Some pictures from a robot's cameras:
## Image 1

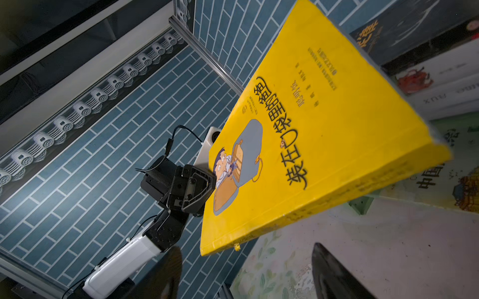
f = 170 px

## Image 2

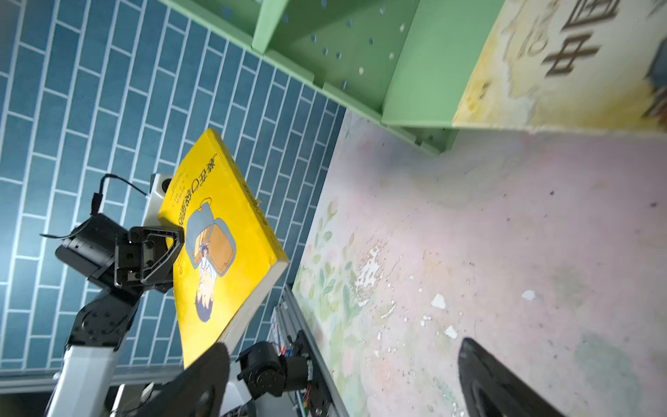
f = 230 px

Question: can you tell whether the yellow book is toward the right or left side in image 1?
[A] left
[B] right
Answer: B

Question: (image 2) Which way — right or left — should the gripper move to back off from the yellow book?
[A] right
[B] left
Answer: A

